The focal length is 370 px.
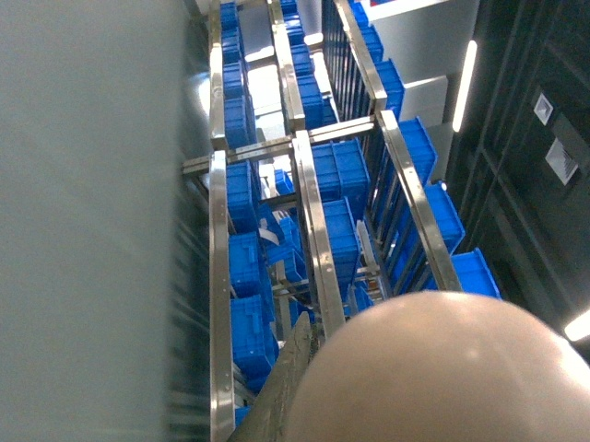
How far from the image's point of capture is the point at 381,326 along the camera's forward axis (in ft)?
0.250

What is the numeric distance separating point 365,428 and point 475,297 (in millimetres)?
35

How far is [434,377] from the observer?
65mm

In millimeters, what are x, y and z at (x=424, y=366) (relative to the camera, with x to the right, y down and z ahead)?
(22, 25, 67)

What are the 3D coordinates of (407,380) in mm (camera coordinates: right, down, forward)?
(19, 27, 66)

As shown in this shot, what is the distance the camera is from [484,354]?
0.066 metres

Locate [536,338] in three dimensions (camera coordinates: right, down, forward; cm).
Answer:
(4.4, 2.0, 6.9)

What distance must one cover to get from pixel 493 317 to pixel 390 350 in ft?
0.070

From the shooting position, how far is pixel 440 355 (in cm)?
6.7

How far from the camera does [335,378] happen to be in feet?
0.237

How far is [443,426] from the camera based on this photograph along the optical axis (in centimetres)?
6.1

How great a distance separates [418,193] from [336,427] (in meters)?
2.000

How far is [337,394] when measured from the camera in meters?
0.069

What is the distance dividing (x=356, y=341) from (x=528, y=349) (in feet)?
0.104

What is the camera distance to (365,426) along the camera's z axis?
6.4 centimetres

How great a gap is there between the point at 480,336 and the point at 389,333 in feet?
0.055

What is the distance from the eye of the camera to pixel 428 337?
7.0 cm
